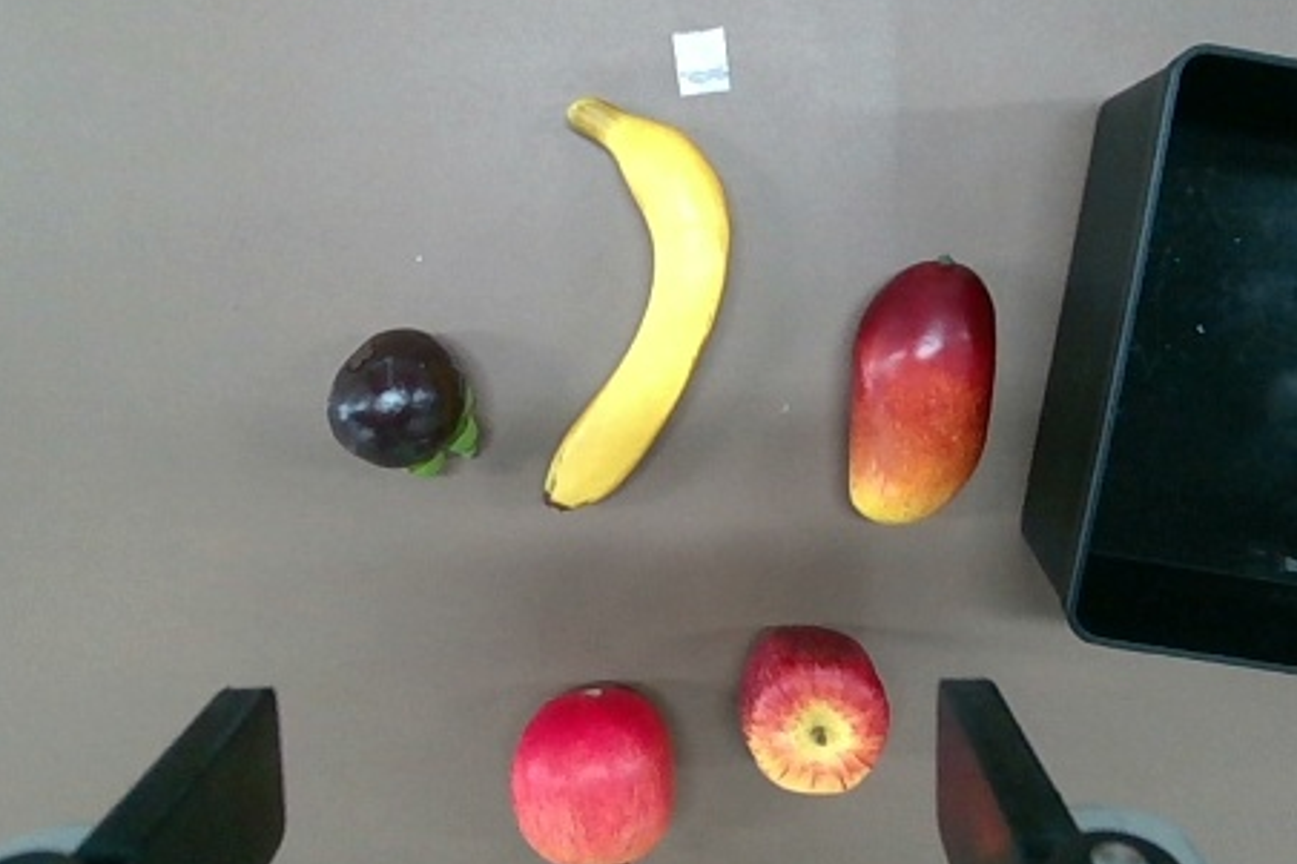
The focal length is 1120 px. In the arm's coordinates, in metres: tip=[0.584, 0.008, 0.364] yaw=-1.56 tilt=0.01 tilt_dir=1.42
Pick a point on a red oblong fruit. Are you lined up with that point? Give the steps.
Red oblong fruit: at (922, 377)
Spot straight below the gripper: (675, 361)
Error right in the image ≈ 0.107 m
Error up in the image ≈ -0.005 m
Image right, in the arm's axes = (cos(yaw), sin(yaw)) = (cos(-1.56), sin(-1.56)) = (0.011, -1.000)
Image up, in the arm's axes = (-sin(yaw), cos(yaw)) = (1.000, 0.011)
Move = error right × image right + error up × image up = 0.107 × (0.011, -1.000) + (-0.005) × (1.000, 0.011) = (-0.004, -0.107) m
Goal = tip + move = (0.584, 0.008) + (-0.004, -0.107) = (0.580, -0.099) m
Distance to move = √((-0.004)² + (-0.107)²) = 0.107 m
Lined up (within 0.02 m)? 0.107 ≥ 0.02, so no
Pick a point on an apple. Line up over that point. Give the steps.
Apple: at (813, 698)
Spot straight below the gripper: (675, 361)
Error right in the image ≈ 0.058 m
Error up in the image ≈ -0.145 m
Image right, in the arm's axes = (cos(yaw), sin(yaw)) = (cos(-1.56), sin(-1.56)) = (0.011, -1.000)
Image up, in the arm's axes = (-sin(yaw), cos(yaw)) = (1.000, 0.011)
Move = error right × image right + error up × image up = 0.058 × (0.011, -1.000) + (-0.145) × (1.000, 0.011) = (-0.144, -0.060) m
Goal = tip + move = (0.584, 0.008) + (-0.144, -0.060) = (0.440, -0.052) m
Distance to move = √((-0.144)² + (-0.060)²) = 0.156 m
Lined up before the move (within 0.02 m)? 0.156 ≥ 0.02, so no
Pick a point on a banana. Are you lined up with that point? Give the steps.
Banana: at (672, 182)
Spot straight below the gripper: (675, 361)
Error right in the image ≈ 0.000 m
Error up in the image ≈ 0.081 m
Image right, in the arm's axes = (cos(yaw), sin(yaw)) = (cos(-1.56), sin(-1.56)) = (0.011, -1.000)
Image up, in the arm's axes = (-sin(yaw), cos(yaw)) = (1.000, 0.011)
Move = error right × image right + error up × image up = 0.000 × (0.011, -1.000) + 0.081 × (1.000, 0.011) = (0.081, 0.001) m
Goal = tip + move = (0.584, 0.008) + (0.081, 0.001) = (0.665, 0.009) m
Distance to move = √(0.081² + 0.001²) = 0.081 m
Lined up (within 0.02 m)? 0.081 ≥ 0.02, so no
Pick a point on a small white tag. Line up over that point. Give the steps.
Small white tag: at (698, 53)
Spot straight below the gripper: (675, 361)
Error right in the image ≈ 0.013 m
Error up in the image ≈ 0.141 m
Image right, in the arm's axes = (cos(yaw), sin(yaw)) = (cos(-1.56), sin(-1.56)) = (0.011, -1.000)
Image up, in the arm's axes = (-sin(yaw), cos(yaw)) = (1.000, 0.011)
Move = error right × image right + error up × image up = 0.013 × (0.011, -1.000) + 0.141 × (1.000, 0.011) = (0.141, -0.011) m
Goal = tip + move = (0.584, 0.008) + (0.141, -0.011) = (0.725, -0.003) m
Distance to move = √(0.141² + (-0.011)²) = 0.141 m
Lined up before the move (within 0.02 m)? 0.141 ≥ 0.02, so no
